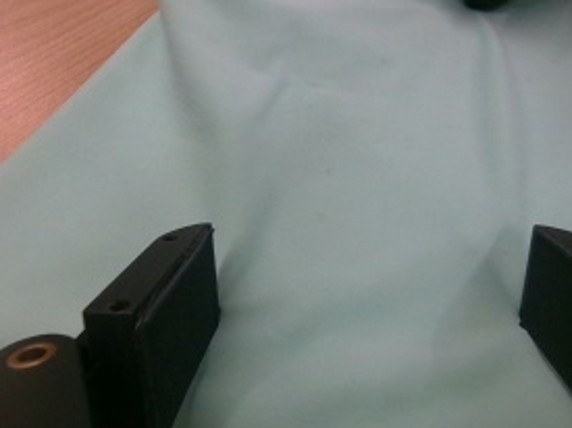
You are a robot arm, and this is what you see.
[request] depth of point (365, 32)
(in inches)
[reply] 5.9 in
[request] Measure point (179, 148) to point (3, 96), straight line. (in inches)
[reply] 2.6 in
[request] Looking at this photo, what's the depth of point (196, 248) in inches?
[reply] 3.4 in
